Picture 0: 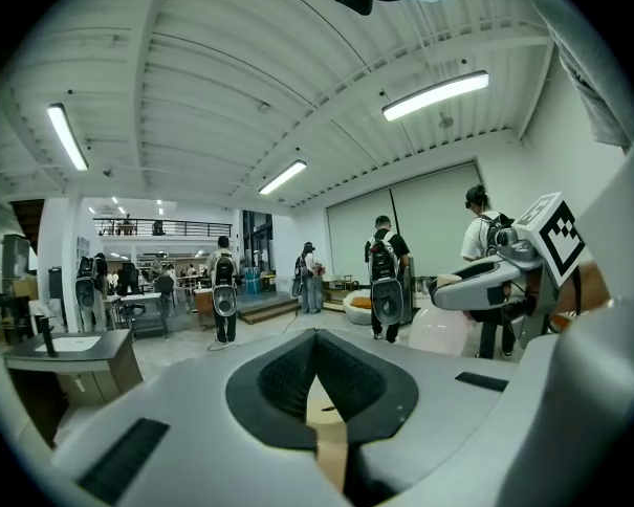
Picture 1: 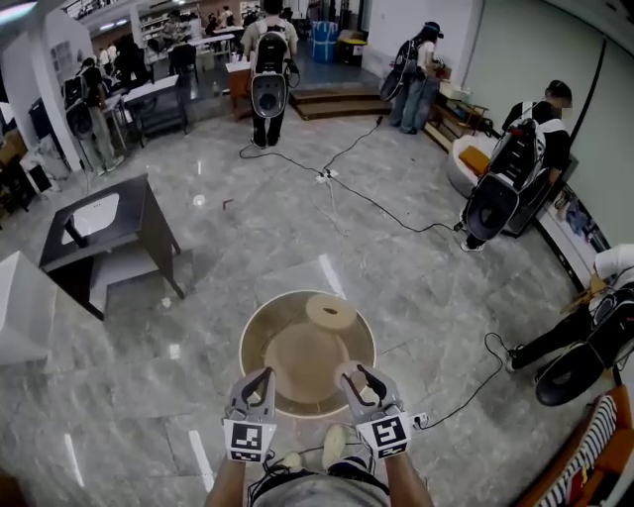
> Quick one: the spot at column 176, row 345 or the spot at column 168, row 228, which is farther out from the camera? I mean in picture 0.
spot at column 168, row 228
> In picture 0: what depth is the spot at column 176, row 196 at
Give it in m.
2.60
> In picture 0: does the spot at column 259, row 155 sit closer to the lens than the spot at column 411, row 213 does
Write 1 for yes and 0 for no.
1
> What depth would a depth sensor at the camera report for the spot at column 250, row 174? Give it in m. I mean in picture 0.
2.79
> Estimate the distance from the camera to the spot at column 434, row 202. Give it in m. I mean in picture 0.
2.64
